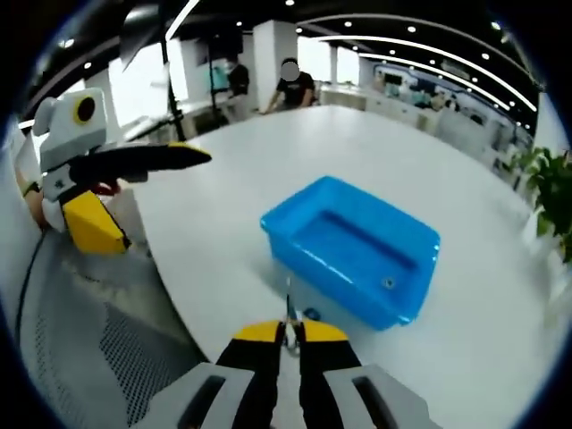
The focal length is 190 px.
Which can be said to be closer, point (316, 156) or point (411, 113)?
point (316, 156)

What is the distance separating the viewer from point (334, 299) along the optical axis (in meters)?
0.176

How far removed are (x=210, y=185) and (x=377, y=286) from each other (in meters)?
0.328

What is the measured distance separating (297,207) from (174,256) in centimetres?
17.5

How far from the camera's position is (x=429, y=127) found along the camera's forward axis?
81.75 inches

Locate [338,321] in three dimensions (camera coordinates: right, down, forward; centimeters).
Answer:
(4.8, 8.9, 16.3)

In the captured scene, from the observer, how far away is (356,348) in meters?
0.142

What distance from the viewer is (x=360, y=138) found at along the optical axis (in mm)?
522

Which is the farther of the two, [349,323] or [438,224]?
[438,224]

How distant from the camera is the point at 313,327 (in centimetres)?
8.9

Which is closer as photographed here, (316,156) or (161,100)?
(316,156)

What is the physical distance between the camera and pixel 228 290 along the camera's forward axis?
18.9cm

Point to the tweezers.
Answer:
[290,311]

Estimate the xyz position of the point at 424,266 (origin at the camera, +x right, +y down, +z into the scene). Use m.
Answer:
(0.143, 0.040, 0.159)

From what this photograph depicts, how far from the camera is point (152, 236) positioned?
0.248 meters

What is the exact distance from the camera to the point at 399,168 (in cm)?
38.3

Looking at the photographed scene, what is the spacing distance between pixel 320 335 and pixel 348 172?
0.341m

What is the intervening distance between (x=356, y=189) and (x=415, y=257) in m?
0.112
